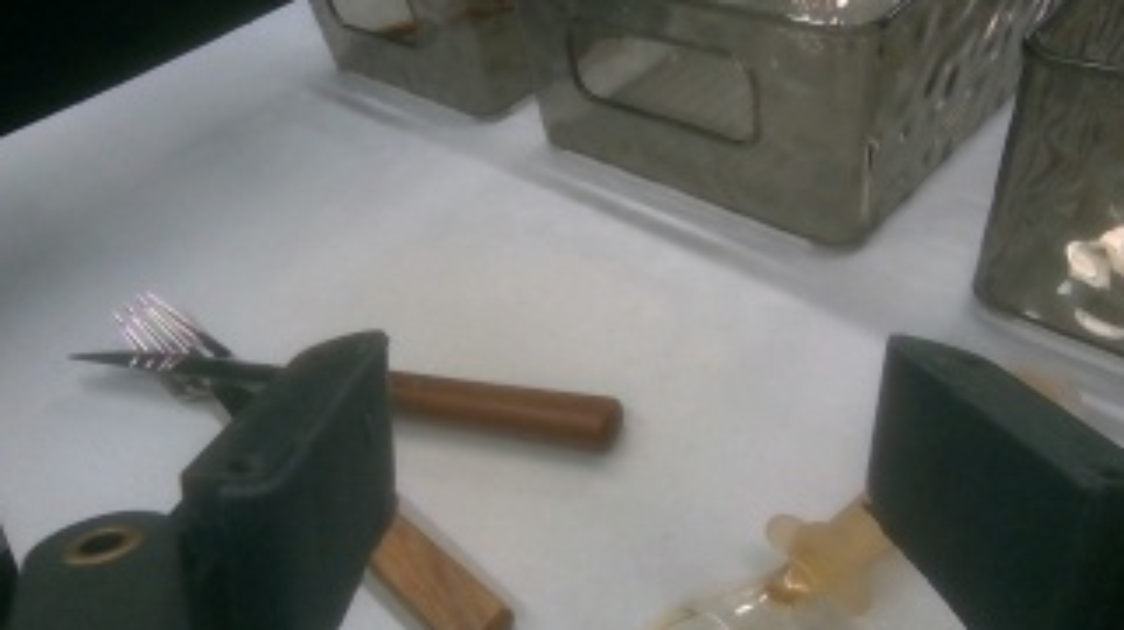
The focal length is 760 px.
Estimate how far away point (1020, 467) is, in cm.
7.4
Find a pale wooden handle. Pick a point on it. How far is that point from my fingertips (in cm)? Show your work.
Where the fingertips would meet: at (622, 373), depth ~ 11.2 cm
Pale wooden handle: at (456, 607), depth ~ 17.5 cm
Forward = object depth - fingertip depth = 17.5 - 11.2 = 6.3 cm
Right of the fingertips ~ -3.3 cm
Down from the fingertips ~ 5.7 cm
Distance = sqrt(forward**2 + right**2 + down**2) = sqrt(6.3**2 + (-3.3)**2 + 5.7**2) = 9.1 cm
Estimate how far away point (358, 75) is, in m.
0.429
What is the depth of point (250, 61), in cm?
47.9
